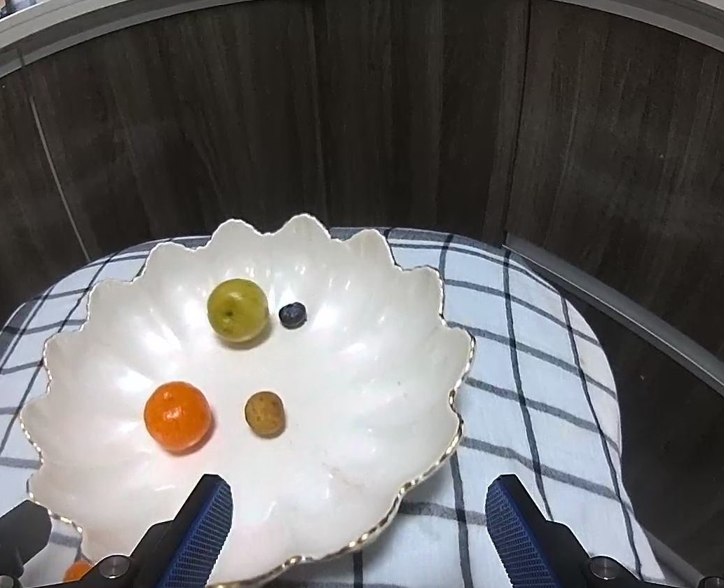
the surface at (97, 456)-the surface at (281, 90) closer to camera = the surface at (97, 456)
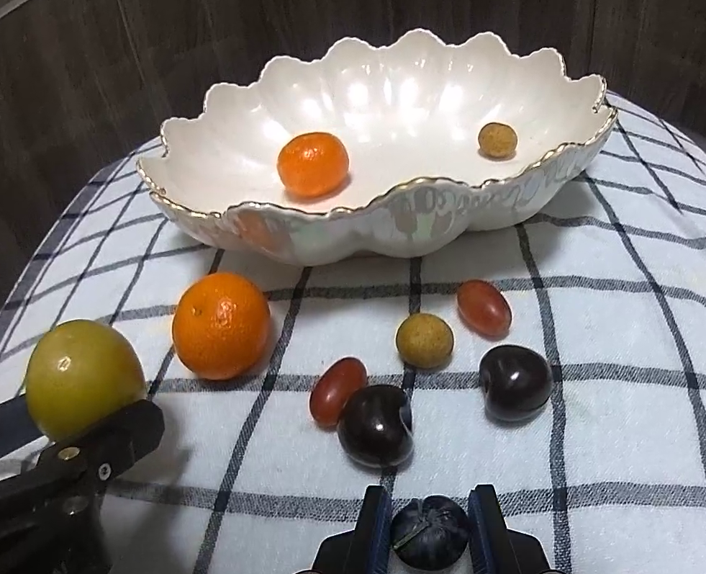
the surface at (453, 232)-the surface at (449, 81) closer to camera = the surface at (453, 232)
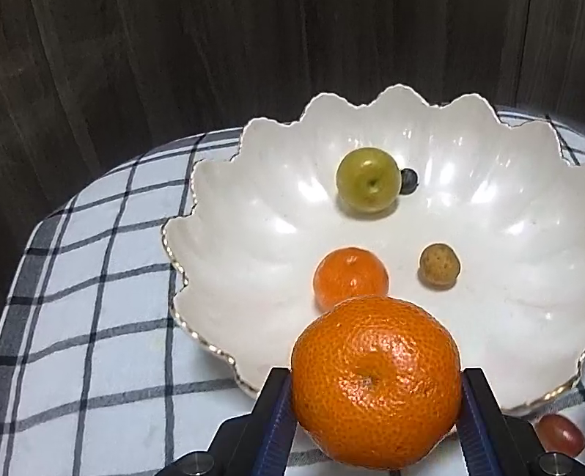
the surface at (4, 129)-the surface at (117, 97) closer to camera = the surface at (4, 129)
